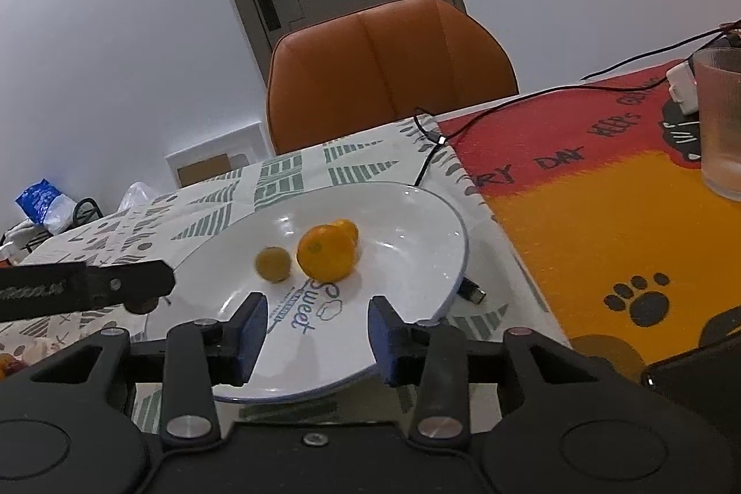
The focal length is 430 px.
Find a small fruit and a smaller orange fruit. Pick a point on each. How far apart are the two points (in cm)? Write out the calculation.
Small fruit: at (272, 262), depth ≈ 30.1 cm
Smaller orange fruit: at (348, 228), depth ≈ 29.9 cm
Offset across the image ≈ 5.9 cm
Depth offset = 30.1 - 29.9 = 0.2 cm
Straight-line distance = sqrt(offset across the image^2 + depth offset^2) = sqrt(5.9^2 + 0.2^2) = 5.9 cm
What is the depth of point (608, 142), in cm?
35.1
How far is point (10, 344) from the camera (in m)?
0.357
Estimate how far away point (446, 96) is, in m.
0.805
